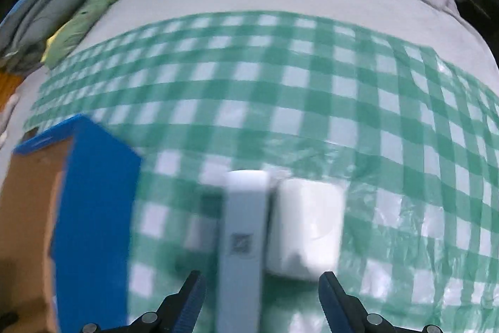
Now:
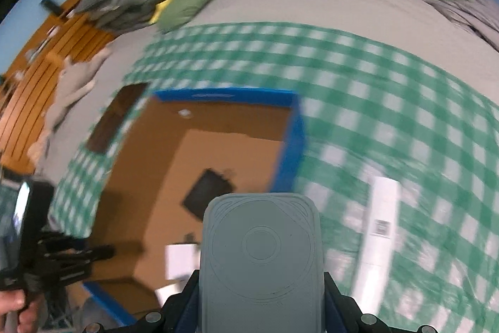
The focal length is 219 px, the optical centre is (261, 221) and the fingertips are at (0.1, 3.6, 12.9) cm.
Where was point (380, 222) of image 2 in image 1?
[237, 237]
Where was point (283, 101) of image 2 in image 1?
[69, 131]
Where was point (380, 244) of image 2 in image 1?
[239, 268]
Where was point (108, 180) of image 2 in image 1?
out of view
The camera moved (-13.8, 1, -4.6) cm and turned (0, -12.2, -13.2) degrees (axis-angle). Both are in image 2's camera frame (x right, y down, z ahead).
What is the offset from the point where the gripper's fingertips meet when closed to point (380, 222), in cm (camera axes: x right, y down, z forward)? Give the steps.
Same point in image 1: (237, 237)
Lens distortion: too large to triangulate
Depth ≈ 24.4 cm
Right of the camera ≈ 14.8 cm
Down from the camera ≈ 0.1 cm
From the fingertips = (right, down, depth) − fingertips = (14.8, 0.1, 24.4) − (0.1, 3.6, 12.9) = (14.7, -3.5, 11.5) cm
Between the fingers? no
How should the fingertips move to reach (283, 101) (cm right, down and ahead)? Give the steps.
Same point in image 1: (69, 131)
Lens distortion: too large to triangulate
Depth ≈ 21.7 cm
Right of the camera ≈ 2.5 cm
Down from the camera ≈ -13.3 cm
From the fingertips = (right, down, depth) − fingertips = (2.5, -13.3, 21.7) − (0.1, 3.6, 12.9) = (2.4, -16.9, 8.8) cm
Between the fingers? no
